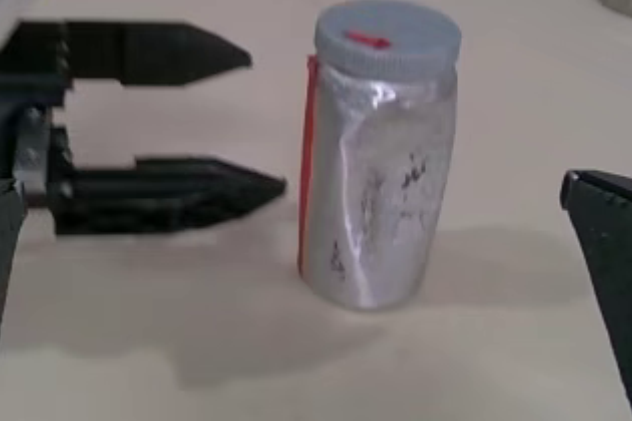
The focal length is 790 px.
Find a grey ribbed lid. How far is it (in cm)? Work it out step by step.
Pixel: (366, 39)
Opposite edges: (316, 41), (460, 41)
Size in the image = 460 - 316 = 144 px
Actual size ≈ 4.7 cm
Depth = focal length × actual size / size in the image = 790 × 4.7 / 144 = 25.8 cm
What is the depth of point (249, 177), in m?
0.250
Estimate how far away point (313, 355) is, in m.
0.285
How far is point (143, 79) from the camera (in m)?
0.310
